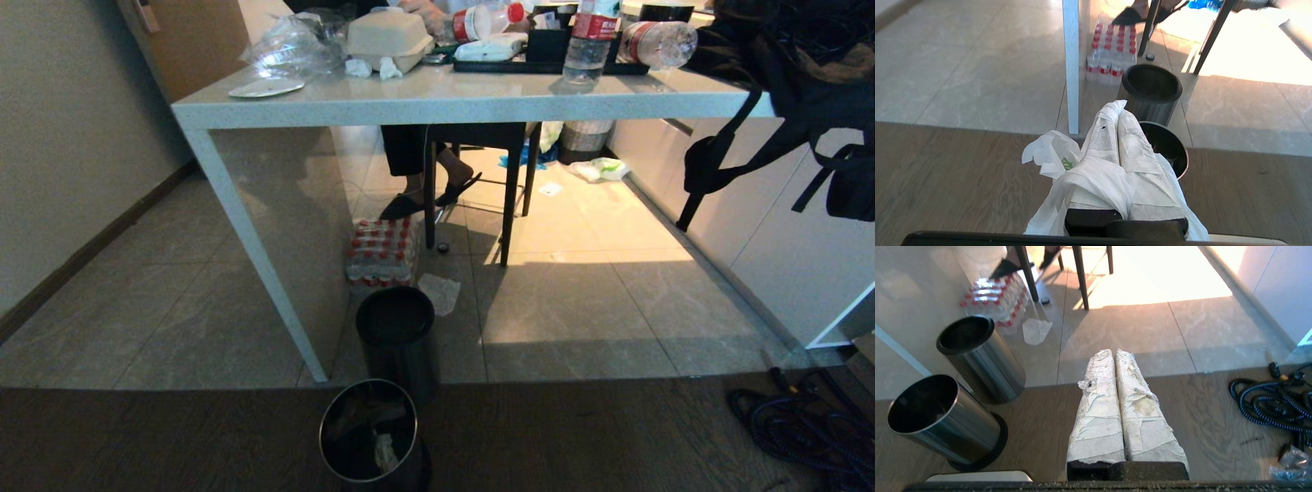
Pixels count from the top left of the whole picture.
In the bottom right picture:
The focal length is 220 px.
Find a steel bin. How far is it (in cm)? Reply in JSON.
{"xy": [948, 431], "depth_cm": 60.3}
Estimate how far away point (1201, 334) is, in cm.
107.8
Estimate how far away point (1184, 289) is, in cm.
133.0
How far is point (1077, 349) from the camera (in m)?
1.093
